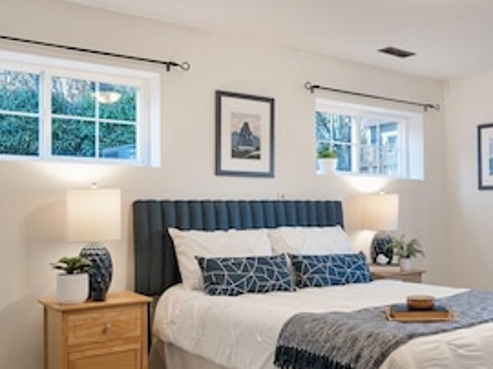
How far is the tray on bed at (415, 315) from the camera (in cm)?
271.1
